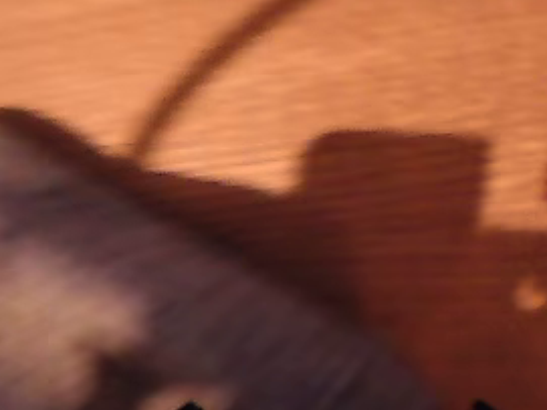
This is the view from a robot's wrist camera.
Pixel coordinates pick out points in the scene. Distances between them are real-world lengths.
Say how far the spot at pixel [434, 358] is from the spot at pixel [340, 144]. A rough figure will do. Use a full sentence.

The 3D distance between the spot at pixel [434, 358] and the spot at pixel [340, 144] comes to 4 centimetres.

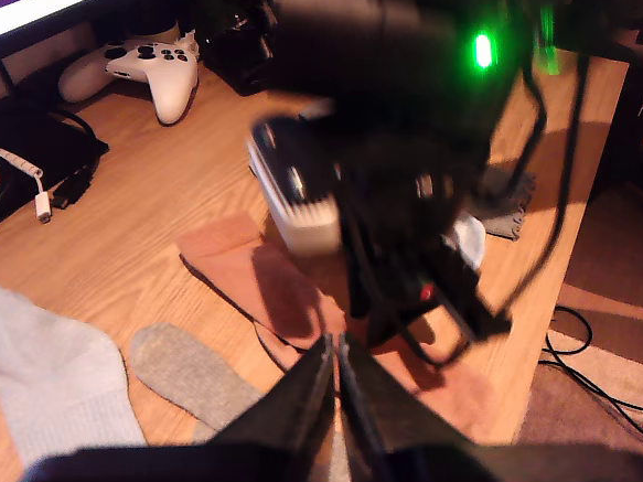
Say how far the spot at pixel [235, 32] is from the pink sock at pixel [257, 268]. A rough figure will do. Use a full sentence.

The 3D distance between the spot at pixel [235, 32] and the pink sock at pixel [257, 268] comes to 38 centimetres.

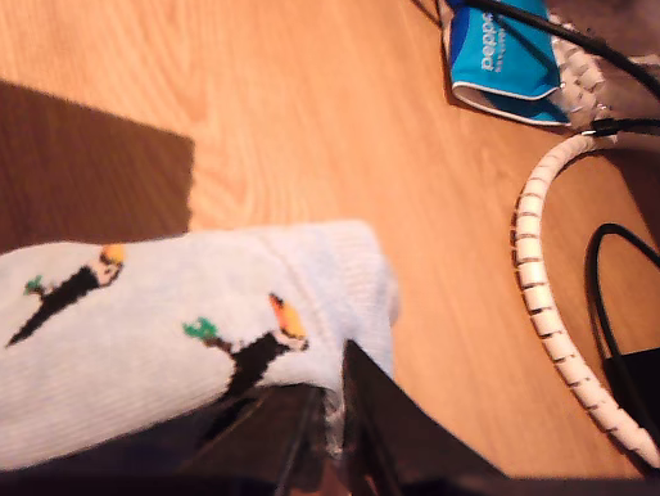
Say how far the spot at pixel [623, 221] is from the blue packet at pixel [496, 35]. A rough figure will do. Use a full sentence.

The 3D distance between the spot at pixel [623, 221] and the blue packet at pixel [496, 35] comes to 13 centimetres.

